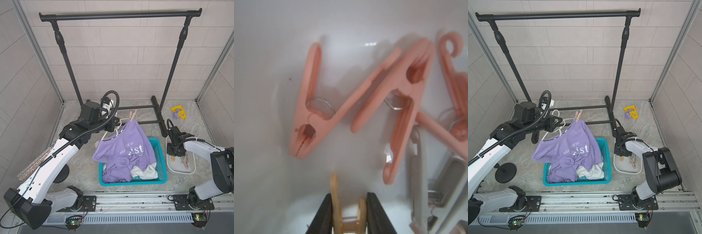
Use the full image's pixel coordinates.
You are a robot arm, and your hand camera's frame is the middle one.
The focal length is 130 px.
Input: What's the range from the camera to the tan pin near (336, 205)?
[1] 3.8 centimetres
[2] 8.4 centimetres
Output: [2]
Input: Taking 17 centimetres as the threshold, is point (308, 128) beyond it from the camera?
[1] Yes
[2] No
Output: [2]
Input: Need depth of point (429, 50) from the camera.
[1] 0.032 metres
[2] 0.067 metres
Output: [2]
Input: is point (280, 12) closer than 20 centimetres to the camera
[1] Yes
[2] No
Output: [1]
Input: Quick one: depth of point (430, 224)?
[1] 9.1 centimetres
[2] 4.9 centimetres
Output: [1]
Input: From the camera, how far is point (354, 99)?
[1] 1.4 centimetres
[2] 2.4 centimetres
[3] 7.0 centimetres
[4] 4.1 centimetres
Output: [3]
